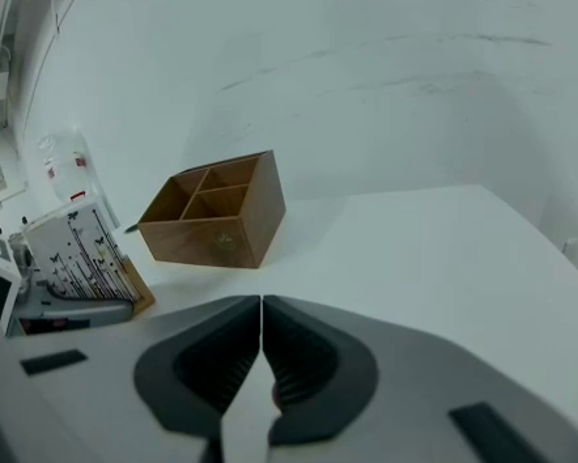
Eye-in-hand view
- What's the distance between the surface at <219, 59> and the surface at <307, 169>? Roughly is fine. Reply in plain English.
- Best guess: 435 mm.
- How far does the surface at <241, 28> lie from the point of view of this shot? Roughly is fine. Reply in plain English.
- 365 mm from the camera.
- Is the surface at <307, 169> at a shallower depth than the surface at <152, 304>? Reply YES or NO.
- NO.
